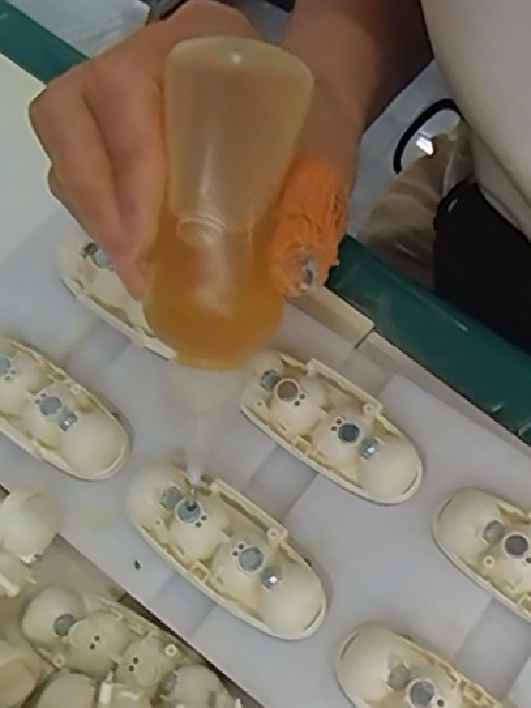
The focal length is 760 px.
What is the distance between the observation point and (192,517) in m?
0.202

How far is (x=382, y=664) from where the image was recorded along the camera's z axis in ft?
0.603

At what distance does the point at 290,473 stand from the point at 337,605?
0.041 m

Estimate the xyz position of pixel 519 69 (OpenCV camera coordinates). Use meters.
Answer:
(0.082, -0.091, 0.249)

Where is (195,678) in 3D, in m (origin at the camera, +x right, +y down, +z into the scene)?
(-0.019, 0.090, 0.207)

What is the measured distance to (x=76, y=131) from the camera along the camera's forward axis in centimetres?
18.6

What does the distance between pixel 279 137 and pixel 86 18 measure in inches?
16.00

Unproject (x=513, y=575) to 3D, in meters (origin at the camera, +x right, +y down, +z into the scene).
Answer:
(0.064, 0.058, 0.194)

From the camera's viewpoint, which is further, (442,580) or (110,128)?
(442,580)

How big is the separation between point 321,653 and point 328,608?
0.012 meters

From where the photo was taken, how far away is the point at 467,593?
20.3cm

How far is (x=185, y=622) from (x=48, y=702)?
39mm

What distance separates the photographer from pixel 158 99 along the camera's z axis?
182 millimetres

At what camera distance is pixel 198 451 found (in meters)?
0.200

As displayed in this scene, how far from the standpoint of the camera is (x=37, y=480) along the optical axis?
0.734 ft

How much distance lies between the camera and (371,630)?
19.7cm

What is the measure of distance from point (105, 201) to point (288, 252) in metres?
0.050

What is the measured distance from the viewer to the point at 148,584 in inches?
8.27

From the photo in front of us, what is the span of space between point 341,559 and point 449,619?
0.107ft
